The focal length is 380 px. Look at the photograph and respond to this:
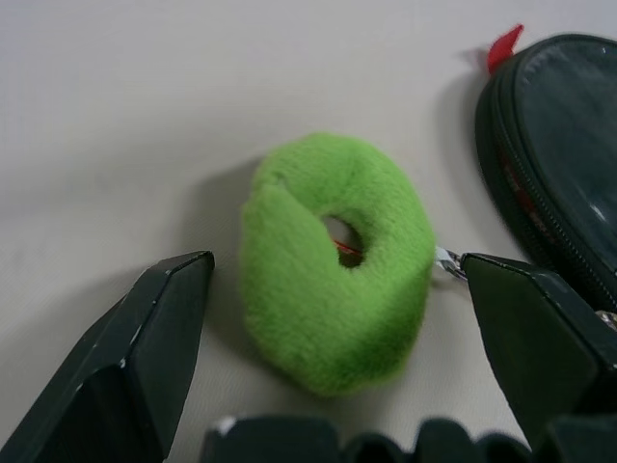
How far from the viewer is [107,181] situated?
109 mm

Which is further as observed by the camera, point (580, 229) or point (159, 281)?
point (580, 229)

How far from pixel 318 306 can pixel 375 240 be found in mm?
28

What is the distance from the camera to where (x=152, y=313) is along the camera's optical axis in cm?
6.5

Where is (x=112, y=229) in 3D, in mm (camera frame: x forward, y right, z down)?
(104, -53, -1)

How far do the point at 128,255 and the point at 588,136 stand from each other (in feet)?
0.581

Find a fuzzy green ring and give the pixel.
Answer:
(332, 260)

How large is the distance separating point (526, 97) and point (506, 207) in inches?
1.89

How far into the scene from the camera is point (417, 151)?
0.145 metres

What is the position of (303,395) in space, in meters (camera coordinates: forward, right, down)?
(0.096, -0.001, 0.041)

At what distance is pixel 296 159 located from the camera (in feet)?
0.325

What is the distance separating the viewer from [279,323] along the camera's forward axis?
0.087 m

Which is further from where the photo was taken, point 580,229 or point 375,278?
point 580,229

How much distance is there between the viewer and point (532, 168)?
0.133 m

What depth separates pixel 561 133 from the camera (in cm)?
14.9

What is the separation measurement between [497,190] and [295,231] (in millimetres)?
95

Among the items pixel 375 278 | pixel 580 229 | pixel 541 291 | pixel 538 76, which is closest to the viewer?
pixel 541 291

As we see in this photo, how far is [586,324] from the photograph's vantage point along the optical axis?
0.063 meters
